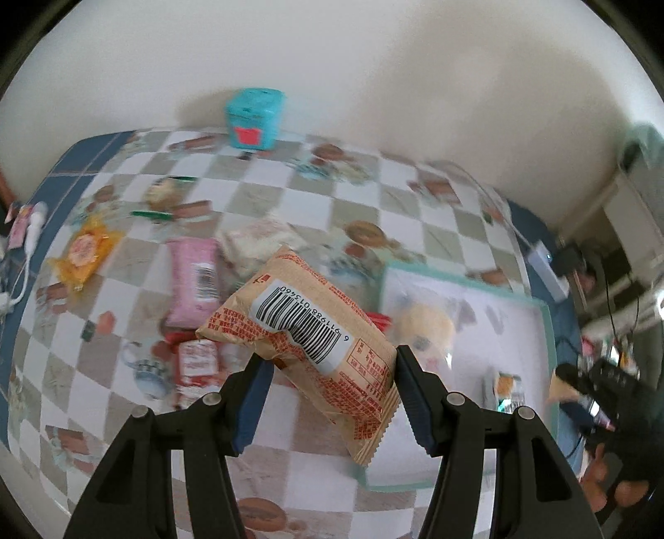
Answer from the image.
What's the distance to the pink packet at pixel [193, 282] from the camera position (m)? I'd estimate 0.211 meters.
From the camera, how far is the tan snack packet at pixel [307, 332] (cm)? Looks like 9.3 centimeters.
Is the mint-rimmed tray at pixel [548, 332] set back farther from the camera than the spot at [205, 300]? yes
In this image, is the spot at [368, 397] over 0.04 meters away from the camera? yes
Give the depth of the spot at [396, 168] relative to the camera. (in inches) The spot at [396, 168] sits about 15.3 inches away.
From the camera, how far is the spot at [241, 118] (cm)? 29.5 centimeters.
